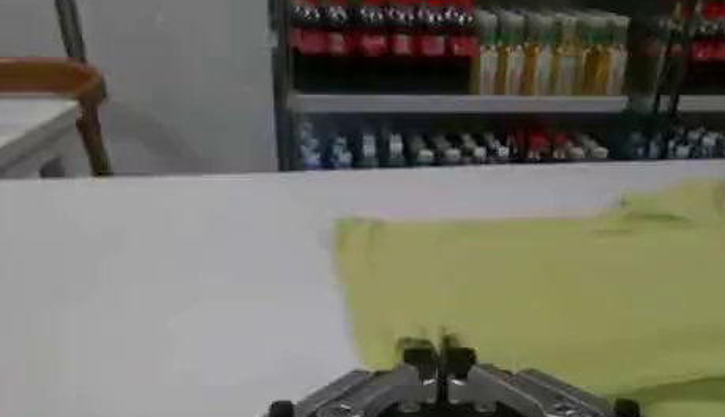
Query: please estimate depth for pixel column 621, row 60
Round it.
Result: 52 inches
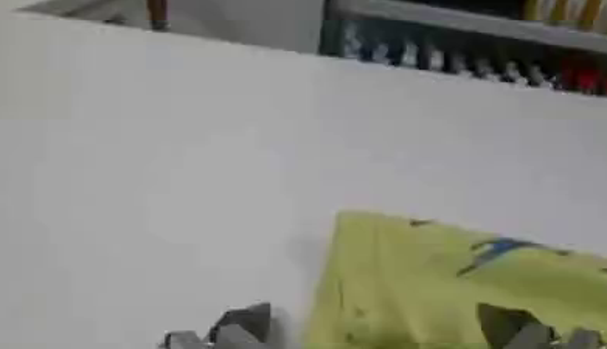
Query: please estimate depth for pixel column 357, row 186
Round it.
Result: 13 inches
